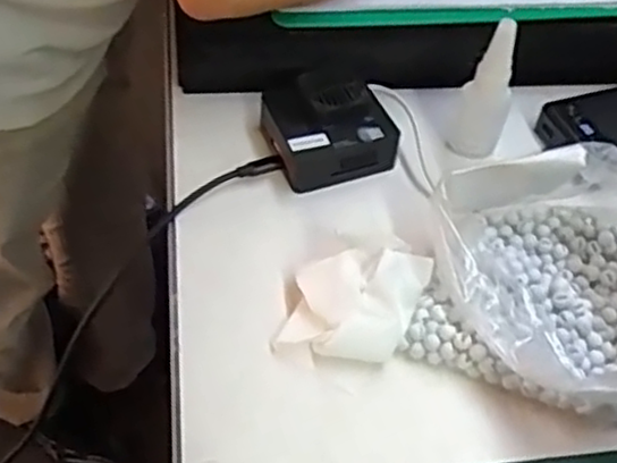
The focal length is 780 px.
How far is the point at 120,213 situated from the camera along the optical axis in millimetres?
1047

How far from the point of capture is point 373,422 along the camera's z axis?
0.415 meters

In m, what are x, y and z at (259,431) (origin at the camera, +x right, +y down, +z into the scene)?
(-0.025, 0.102, 0.407)

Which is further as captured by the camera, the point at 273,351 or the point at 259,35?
the point at 259,35

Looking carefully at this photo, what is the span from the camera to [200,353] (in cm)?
43.8

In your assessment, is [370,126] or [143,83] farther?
[143,83]

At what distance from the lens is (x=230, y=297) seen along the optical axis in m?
0.462

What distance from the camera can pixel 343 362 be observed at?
1.420ft

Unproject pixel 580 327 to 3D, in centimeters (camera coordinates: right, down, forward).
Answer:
(15.4, 5.4, 44.3)

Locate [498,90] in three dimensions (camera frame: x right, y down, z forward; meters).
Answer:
(0.126, -0.093, 0.507)

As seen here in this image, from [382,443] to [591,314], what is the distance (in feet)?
0.480

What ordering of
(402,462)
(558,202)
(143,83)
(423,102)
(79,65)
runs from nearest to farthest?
1. (402,462)
2. (558,202)
3. (423,102)
4. (79,65)
5. (143,83)

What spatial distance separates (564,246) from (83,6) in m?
0.430

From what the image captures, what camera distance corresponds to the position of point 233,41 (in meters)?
0.533

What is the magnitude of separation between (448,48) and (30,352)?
0.692 m

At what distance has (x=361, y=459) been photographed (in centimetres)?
40.3

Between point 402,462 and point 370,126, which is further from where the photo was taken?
point 370,126

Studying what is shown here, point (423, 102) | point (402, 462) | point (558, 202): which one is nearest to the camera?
point (402, 462)

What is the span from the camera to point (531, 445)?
1.361 feet

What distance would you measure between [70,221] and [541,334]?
0.751 meters

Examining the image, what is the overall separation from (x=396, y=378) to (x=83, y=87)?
1.567 ft

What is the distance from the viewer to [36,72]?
0.677 metres

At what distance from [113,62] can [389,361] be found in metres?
0.614
